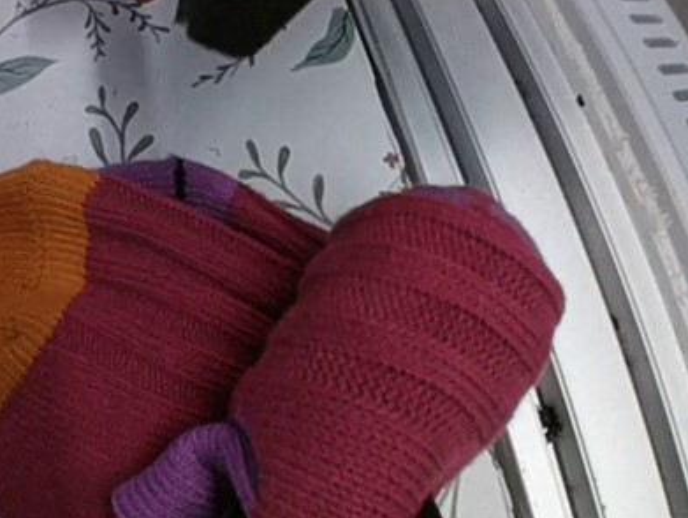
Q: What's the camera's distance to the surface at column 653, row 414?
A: 140 mm
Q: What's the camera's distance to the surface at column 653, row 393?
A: 142 mm
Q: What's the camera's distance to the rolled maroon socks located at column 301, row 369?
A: 84 mm
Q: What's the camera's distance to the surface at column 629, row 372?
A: 143 mm
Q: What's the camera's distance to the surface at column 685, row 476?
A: 135 mm
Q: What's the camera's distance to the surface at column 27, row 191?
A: 106 mm
